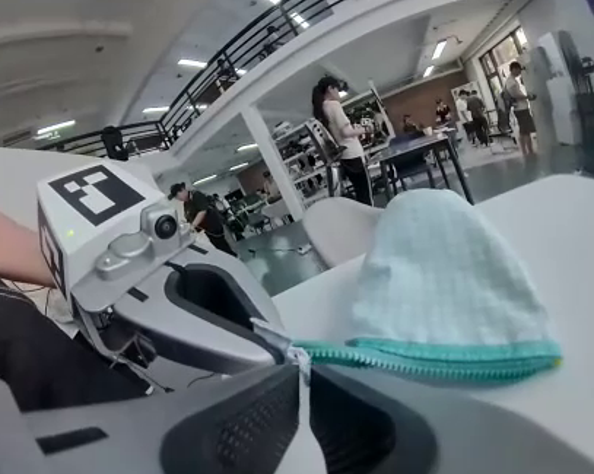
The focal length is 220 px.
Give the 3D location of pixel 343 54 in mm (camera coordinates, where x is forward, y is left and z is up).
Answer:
(2920, -712, 2904)

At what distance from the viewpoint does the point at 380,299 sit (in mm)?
168

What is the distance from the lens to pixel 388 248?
7.68 inches

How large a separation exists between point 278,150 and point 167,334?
4127 millimetres

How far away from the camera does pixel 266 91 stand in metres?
3.322

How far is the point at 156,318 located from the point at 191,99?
5526 millimetres

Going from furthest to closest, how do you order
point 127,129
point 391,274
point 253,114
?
point 127,129
point 253,114
point 391,274

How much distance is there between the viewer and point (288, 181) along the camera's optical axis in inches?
155.23

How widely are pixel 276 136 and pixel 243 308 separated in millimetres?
4149

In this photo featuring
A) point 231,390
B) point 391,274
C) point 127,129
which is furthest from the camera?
point 127,129

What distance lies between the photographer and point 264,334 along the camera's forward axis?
0.399ft

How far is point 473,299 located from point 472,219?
77 millimetres

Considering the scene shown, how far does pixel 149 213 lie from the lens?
0.442 ft

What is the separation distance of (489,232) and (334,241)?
1.582ft

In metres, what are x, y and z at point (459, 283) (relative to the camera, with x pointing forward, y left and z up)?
(0.139, -0.122, -0.033)

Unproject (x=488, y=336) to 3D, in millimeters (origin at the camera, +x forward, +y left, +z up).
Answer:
(99, -116, -58)

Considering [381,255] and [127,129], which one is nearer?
[381,255]

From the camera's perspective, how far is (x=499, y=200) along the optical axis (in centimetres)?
27.1

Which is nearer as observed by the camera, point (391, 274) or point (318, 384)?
point (318, 384)

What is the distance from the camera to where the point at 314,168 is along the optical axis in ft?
13.031

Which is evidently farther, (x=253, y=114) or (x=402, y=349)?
(x=253, y=114)

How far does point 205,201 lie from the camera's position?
9.201 ft

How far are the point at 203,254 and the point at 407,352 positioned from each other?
162mm
